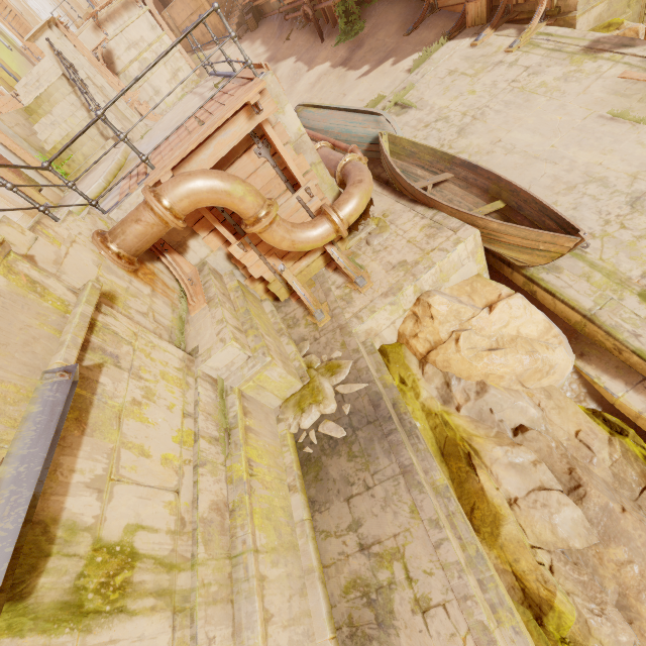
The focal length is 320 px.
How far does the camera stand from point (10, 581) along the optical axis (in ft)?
5.76

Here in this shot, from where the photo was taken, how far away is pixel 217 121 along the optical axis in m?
4.71

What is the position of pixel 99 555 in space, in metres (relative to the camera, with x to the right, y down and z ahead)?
(-1.65, 1.72, 2.38)

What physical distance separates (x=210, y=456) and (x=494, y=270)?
6611 mm

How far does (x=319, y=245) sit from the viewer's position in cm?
610

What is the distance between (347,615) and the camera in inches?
142

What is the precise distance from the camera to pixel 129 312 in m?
4.48

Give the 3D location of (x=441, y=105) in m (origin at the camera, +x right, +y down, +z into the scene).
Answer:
(3.41, -6.25, 9.27)

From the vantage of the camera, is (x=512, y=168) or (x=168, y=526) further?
(x=512, y=168)

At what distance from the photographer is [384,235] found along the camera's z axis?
672 cm

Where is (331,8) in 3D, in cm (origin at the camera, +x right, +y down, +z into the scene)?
(37, -1338, 1375)

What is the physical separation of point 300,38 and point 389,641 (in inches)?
848

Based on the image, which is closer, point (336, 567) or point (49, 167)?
point (336, 567)

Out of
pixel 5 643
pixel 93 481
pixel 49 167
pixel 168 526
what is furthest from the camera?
pixel 49 167

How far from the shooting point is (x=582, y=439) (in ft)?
16.6

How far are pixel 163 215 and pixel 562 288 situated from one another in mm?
6743

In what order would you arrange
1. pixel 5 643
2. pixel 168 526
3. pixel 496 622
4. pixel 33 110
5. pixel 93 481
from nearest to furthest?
pixel 5 643
pixel 93 481
pixel 168 526
pixel 496 622
pixel 33 110

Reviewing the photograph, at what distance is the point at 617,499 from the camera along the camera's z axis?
4.47 m

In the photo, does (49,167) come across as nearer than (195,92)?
Yes

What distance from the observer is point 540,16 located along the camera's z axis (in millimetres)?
8703

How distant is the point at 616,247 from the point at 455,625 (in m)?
6.37

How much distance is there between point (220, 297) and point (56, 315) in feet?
8.20

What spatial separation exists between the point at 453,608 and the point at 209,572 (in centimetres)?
241
